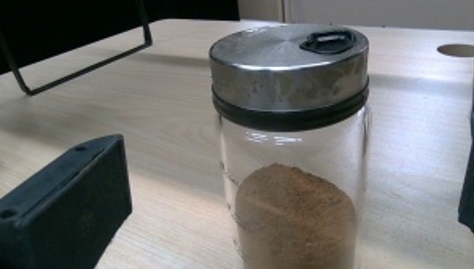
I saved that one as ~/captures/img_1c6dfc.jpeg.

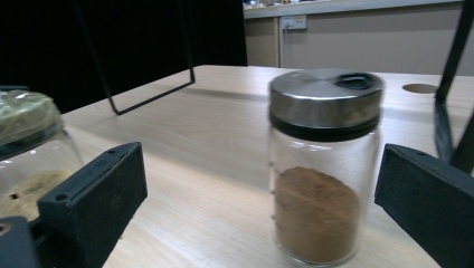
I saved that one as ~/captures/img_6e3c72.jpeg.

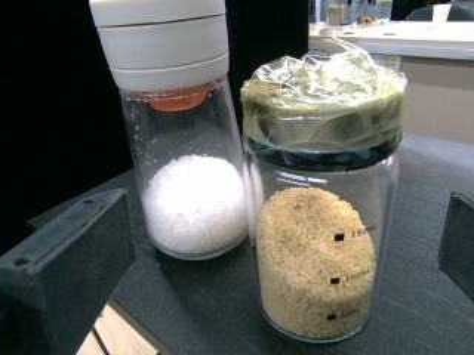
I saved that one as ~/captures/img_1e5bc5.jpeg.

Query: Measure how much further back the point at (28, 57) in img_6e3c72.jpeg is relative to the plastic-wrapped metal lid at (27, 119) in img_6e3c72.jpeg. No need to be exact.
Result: 685 millimeters
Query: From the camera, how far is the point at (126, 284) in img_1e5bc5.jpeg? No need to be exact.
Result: 182 millimeters
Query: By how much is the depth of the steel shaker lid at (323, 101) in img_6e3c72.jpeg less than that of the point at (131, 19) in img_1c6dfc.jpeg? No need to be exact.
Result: 1104 millimeters
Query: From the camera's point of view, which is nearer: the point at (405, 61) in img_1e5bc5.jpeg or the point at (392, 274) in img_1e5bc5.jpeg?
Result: The point at (392, 274) in img_1e5bc5.jpeg
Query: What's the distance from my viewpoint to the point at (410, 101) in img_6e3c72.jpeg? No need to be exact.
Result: 345 millimeters
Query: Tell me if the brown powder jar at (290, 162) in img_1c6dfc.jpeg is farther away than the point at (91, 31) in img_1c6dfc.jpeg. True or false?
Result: False
